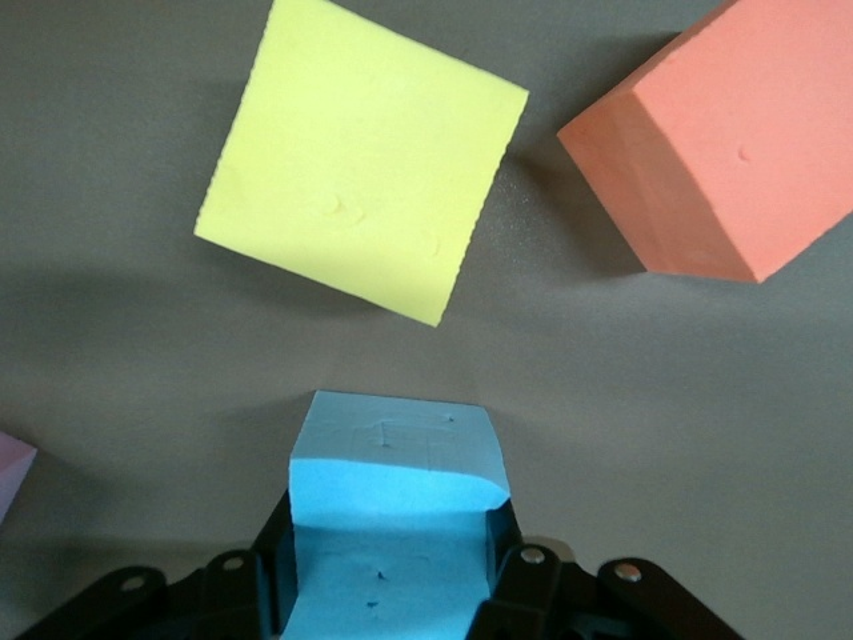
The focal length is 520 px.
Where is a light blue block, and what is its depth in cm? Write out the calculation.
Position in the image: (397, 479)
Opposite edges: (293, 515), (484, 521)
Span in the image = sqrt((484 - 293)^2 + (521 - 515)^2) = 191 px
Real span ≈ 4.8 cm
Distance = focal length * real span / span in the image = 520 * 4.8 / 191 = 13.1 cm
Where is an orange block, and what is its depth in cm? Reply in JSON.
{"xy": [715, 156], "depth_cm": 12.8}
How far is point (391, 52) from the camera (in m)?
0.115
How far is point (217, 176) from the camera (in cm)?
11.6
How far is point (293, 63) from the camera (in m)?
0.114
